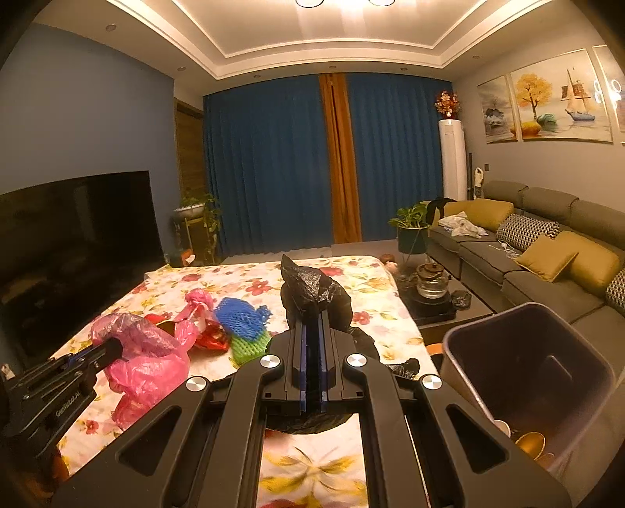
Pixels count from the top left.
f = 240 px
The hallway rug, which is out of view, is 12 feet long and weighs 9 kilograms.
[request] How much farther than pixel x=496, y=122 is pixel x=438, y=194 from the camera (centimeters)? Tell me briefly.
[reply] Estimated 112cm.
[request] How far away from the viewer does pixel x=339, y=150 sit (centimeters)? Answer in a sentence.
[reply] Pixel x=339, y=150 sits about 298cm away.
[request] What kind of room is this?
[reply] A living room
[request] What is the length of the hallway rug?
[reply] The hallway rug is 12 feet long.
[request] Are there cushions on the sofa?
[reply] Yes, there are
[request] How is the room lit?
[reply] It is lit by ceiling lights that give the room a warm indoor glow.
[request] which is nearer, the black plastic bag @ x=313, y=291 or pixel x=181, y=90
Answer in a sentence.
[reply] The black plastic bag @ x=313, y=291 is nearer.
